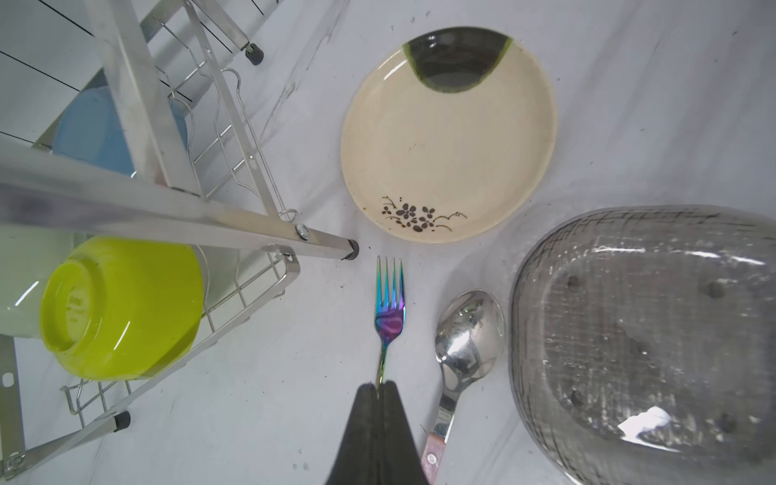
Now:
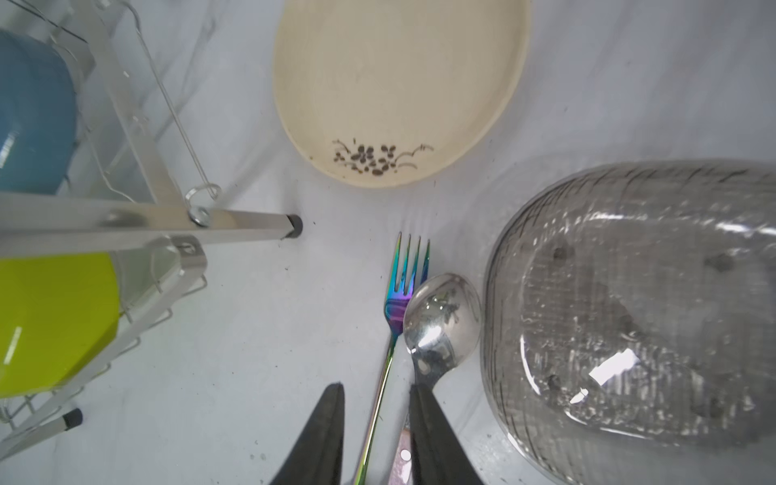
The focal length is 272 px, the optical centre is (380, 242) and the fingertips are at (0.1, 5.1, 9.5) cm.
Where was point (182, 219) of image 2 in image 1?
[290, 232]
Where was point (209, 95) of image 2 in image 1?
[287, 139]
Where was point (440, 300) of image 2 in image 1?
[470, 310]
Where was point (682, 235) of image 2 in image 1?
[677, 266]
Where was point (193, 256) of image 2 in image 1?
[292, 264]
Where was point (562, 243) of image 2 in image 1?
[575, 273]
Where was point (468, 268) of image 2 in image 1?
[493, 293]
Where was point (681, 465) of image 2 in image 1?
[701, 478]
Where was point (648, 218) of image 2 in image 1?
[645, 251]
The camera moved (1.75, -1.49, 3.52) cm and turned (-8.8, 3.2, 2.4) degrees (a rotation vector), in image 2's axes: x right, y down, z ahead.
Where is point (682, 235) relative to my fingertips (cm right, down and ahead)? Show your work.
Match in image 1: (677, 266)
Lens distortion: small
Corrected for the turn = (677, 266) rotated by (8.8, -3.2, -2.4) degrees = (646, 212)
Parallax in x = 646 − 682 = -36 px
Pixels from centre = 646 − 380 = 266 px
Depth = (focal length × move right − pixels from centre × move ahead) / parallax = (272 × 1.75 − 266 × 3.52) / (-36) = (476 − 936.32) / (-36) = -460.32 / (-36) = 12.8 cm
Right of the camera = (x − centre x) × depth / focal length = (682 − 380) × 12.8 / 272 = 14.2 cm
Down from the camera = (y − centre y) × depth / focal length = (235 − 242) × 12.8 / 272 = -0.3 cm
Offset = (right, down, depth) − fingertips = (14.2, -0.3, 12.8) − (0.1, 5.1, 9.5) = (14.1, -5.4, 3.3) cm
Between the fingers? no
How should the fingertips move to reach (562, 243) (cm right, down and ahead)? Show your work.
Match in image 1: (575, 273)
Lens distortion: small, but non-square pixels can throw off triangulation
Estimated depth ≈ 14.8 cm
Right of the camera = (x − centre x) × depth / focal length = (562 − 380) × 14.8 / 272 = 9.9 cm
Down from the camera = (y − centre y) × depth / focal length = (243 − 242) × 14.8 / 272 = 0.1 cm
Offset = (right, down, depth) − fingertips = (9.9, 0.1, 14.8) − (0.1, 5.1, 9.5) = (9.8, -5.0, 5.3) cm
Between the fingers? no
